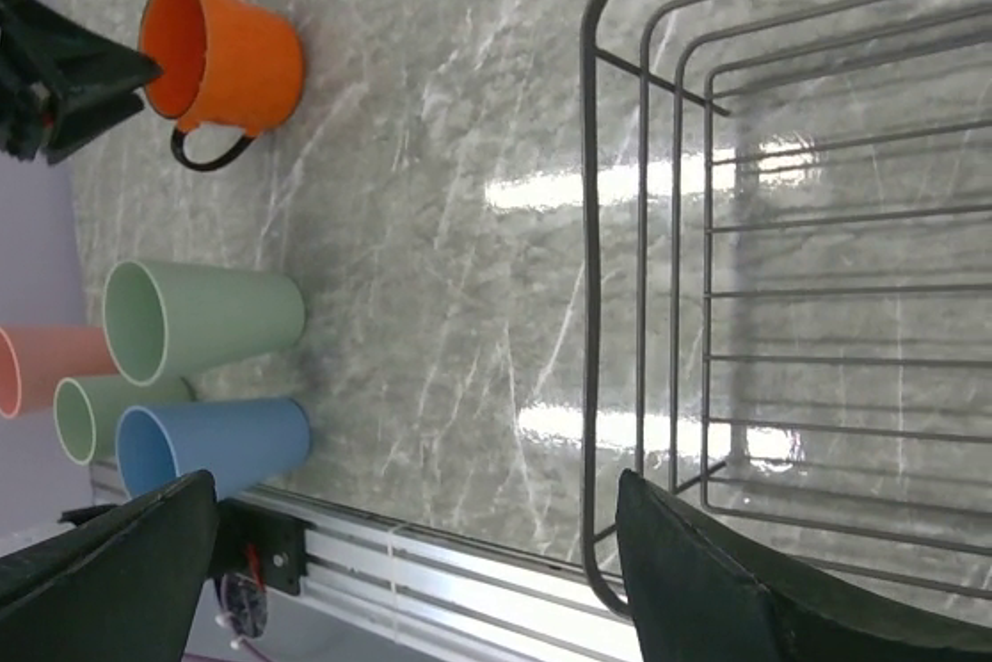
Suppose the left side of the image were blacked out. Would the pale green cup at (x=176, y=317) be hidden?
Yes.
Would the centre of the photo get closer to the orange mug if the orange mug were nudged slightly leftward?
No.
